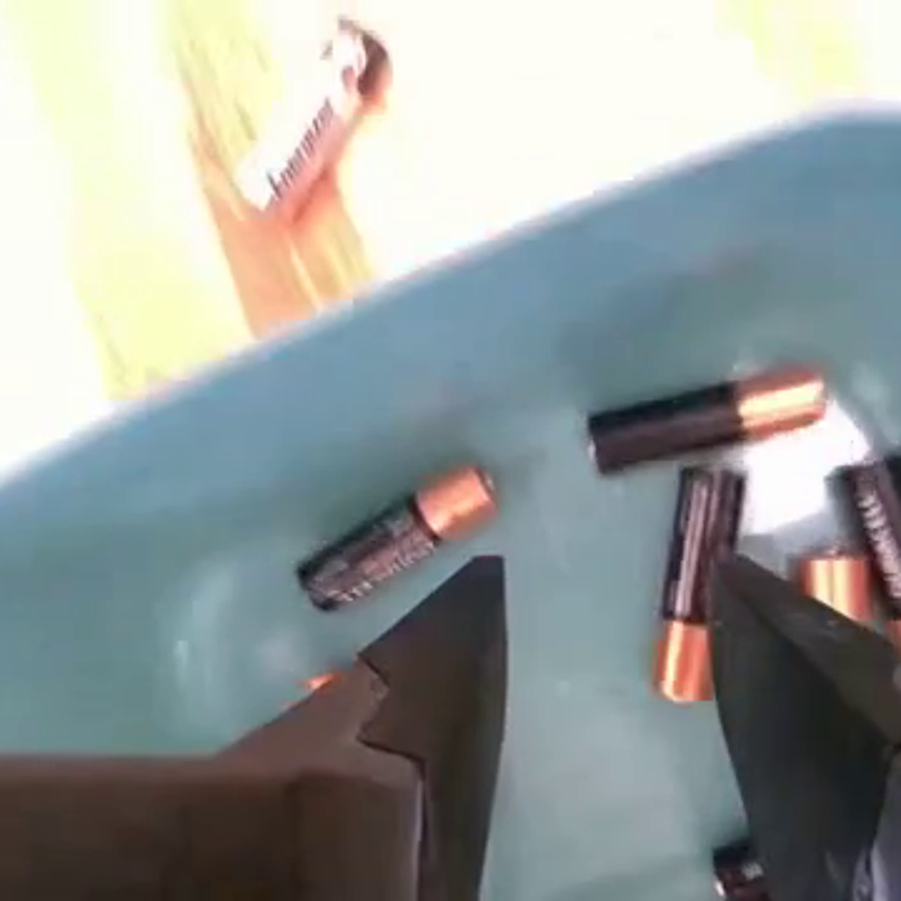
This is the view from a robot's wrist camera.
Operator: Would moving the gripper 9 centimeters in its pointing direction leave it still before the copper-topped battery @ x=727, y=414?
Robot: No.
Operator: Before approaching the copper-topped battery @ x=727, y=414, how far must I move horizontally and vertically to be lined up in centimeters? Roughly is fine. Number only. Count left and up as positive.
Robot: [-3, +1]
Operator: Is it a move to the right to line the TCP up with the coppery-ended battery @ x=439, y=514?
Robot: No.
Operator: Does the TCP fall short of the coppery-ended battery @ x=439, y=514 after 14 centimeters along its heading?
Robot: No.
